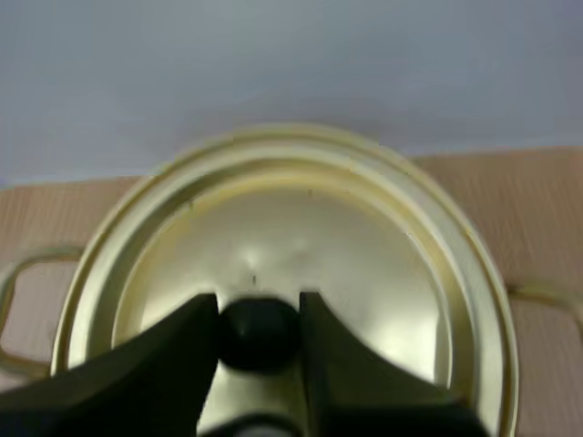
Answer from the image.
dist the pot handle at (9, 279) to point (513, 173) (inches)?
Best guess: 11.8in.
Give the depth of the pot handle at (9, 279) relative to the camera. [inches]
8.6in.
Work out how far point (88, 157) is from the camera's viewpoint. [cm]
It's roughly 23.2cm from the lens.
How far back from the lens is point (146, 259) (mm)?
The depth is 150mm.
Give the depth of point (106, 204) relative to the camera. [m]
That's 0.220m.
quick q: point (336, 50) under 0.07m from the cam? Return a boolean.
false
